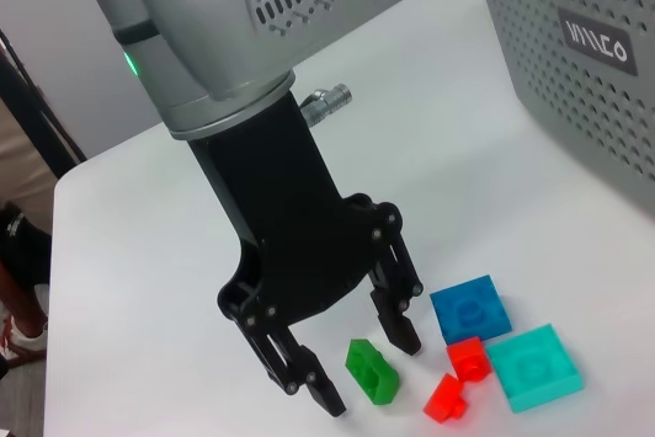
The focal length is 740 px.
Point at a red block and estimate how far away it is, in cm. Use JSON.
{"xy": [469, 358], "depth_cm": 33.8}
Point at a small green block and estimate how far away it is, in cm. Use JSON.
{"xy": [376, 377], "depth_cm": 35.6}
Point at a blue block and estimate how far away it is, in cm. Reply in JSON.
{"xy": [469, 309], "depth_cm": 36.5}
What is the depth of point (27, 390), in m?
1.73
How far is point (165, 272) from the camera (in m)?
0.52
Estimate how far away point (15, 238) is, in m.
1.53
